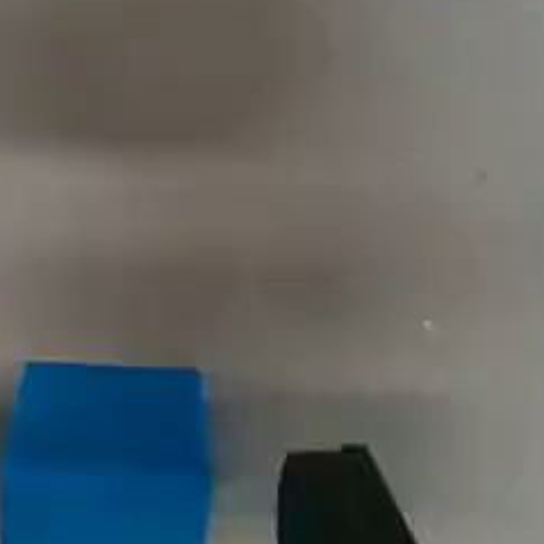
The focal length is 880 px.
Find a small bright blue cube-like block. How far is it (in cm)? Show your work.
Location: (105, 467)
Edge pixels: (2, 496), (207, 507)
Apparent size = sqrt((207 - 2)^2 + (507 - 496)^2) = 205 px
Physical size ≈ 3.4 cm
Depth = focal length * physical size / apparent size = 880 * 3.4 / 205 = 14.6 cm
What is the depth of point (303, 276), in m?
0.170
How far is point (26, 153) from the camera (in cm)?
16.0
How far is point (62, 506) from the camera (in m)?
0.145
